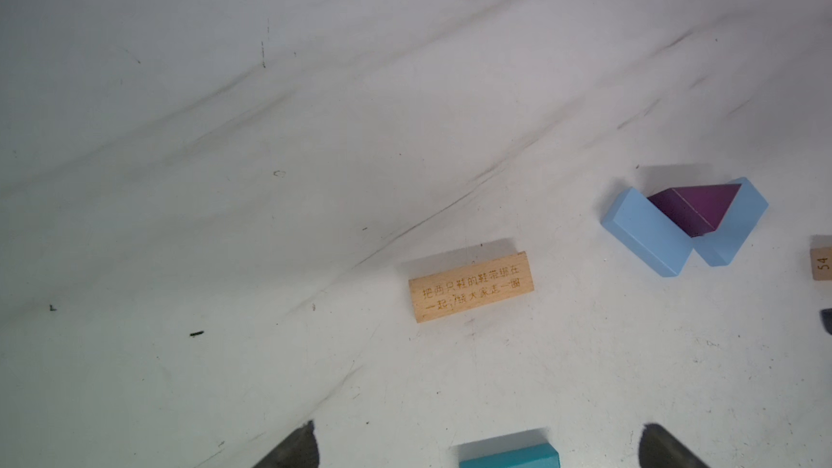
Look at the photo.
Query: how far is the blue brick at (719, 246) off the gripper centerline, left or right?
A) left by 7.0 inches B) right by 7.0 inches
Result: B
Query: Please report the distance between the lens and the blue brick at (719, 246).
A) 5.5 inches B) 23.1 inches C) 8.9 inches D) 14.3 inches
Result: C
